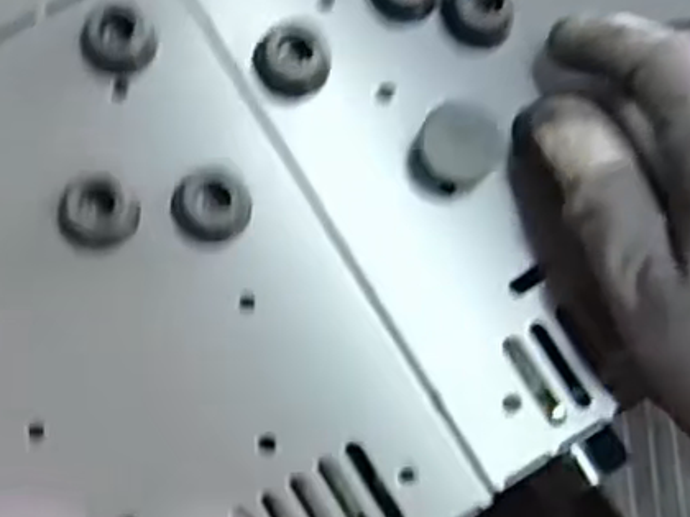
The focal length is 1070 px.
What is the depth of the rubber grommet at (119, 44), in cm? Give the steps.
Opposite edges: (80, 40), (157, 40)
Actual span ≈ 2.5 cm
Span in the image = 157 - 80 = 77 px
Distance = focal length · actual span / span in the image = 1070 · 2.5 / 77 = 34.7 cm
